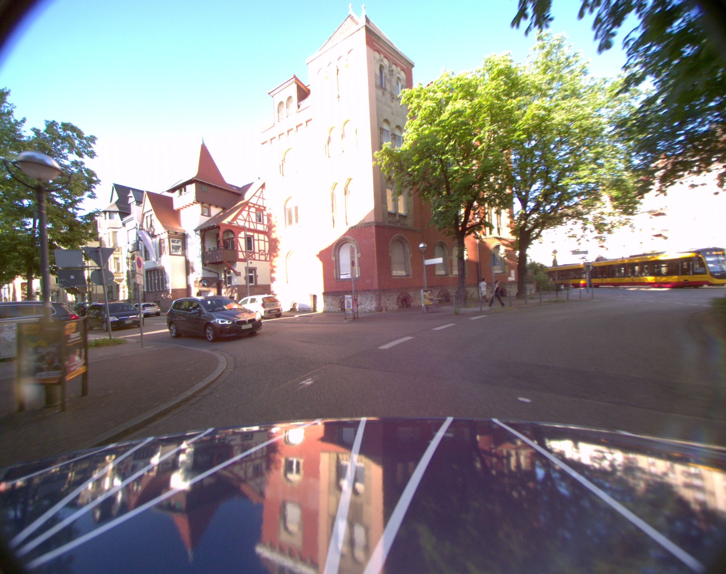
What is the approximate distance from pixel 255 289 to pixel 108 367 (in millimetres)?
24042

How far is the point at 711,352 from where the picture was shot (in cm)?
542

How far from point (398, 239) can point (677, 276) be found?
26761 mm

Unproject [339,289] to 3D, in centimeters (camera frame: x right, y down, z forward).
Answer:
(-164, -2, 1646)

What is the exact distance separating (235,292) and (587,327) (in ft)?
95.6

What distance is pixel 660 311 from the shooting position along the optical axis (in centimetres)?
1156

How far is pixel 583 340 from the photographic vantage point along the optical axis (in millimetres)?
6852

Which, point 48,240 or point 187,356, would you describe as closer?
point 187,356

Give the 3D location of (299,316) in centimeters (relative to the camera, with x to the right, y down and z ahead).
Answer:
(-415, 171, 1625)

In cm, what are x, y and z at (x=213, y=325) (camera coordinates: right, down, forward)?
(-518, 121, 873)

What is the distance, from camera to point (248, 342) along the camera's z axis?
29.1 feet

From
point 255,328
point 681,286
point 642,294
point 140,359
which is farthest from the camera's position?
point 681,286

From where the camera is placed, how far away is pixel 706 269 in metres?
21.5

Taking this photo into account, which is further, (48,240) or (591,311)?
(48,240)

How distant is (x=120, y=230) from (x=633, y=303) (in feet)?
172

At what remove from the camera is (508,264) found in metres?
22.3

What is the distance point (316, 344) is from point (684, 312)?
51.3ft

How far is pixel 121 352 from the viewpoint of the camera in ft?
27.2

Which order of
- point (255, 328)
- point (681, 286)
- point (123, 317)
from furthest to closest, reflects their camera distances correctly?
point (681, 286) > point (123, 317) > point (255, 328)

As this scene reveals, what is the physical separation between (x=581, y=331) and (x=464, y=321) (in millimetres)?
4106

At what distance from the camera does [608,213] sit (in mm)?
16965

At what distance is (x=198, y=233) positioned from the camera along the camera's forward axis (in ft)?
92.1

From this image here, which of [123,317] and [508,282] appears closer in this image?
[123,317]
